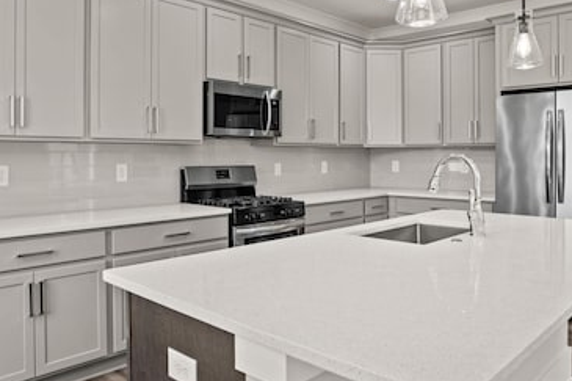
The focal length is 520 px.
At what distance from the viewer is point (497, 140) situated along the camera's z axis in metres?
4.14

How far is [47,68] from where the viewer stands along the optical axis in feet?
9.38

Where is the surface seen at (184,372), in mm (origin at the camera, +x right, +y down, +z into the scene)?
(-267, 471, 1385)

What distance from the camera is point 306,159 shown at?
4946 mm

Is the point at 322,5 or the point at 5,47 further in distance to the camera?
the point at 322,5

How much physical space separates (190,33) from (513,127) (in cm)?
256

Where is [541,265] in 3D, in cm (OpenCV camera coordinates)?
(80, 23, 166)

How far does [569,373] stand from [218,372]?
7.69 feet

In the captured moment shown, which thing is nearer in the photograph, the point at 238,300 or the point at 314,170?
the point at 238,300

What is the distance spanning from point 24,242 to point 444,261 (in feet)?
6.43

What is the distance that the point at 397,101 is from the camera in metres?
5.09

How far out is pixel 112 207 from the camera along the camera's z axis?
3.47m

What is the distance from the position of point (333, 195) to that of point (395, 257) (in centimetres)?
294

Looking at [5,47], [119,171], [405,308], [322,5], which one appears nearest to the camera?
[405,308]

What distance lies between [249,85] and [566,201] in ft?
8.14

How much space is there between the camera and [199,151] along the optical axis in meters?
3.99

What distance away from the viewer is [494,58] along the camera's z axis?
445cm

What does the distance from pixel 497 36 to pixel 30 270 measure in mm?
3779

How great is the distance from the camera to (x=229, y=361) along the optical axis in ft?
4.10

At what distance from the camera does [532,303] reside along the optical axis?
4.17ft

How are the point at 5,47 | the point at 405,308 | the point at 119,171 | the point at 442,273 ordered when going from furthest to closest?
1. the point at 119,171
2. the point at 5,47
3. the point at 442,273
4. the point at 405,308

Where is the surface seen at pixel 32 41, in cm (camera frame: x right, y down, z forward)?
(-141, -83, 279)

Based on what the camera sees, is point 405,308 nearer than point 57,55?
Yes
